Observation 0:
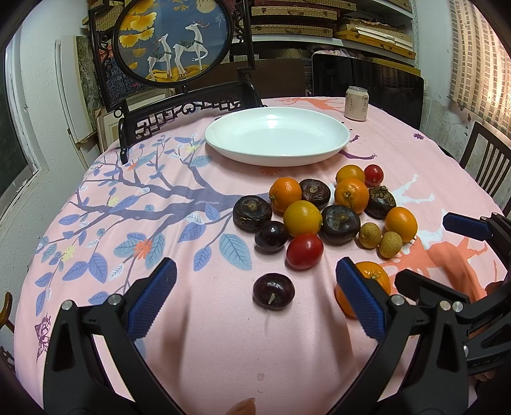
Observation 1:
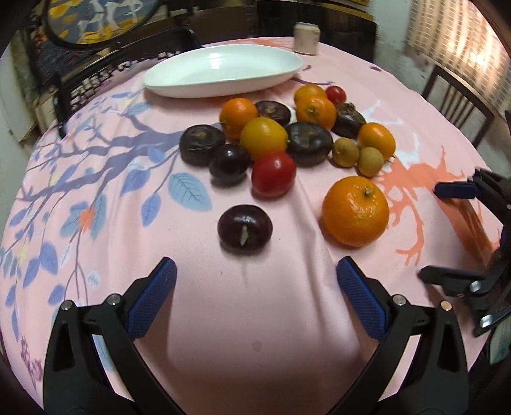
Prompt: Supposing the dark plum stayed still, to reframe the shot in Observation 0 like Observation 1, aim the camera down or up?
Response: down

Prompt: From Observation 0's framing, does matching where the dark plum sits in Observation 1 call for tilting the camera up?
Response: no

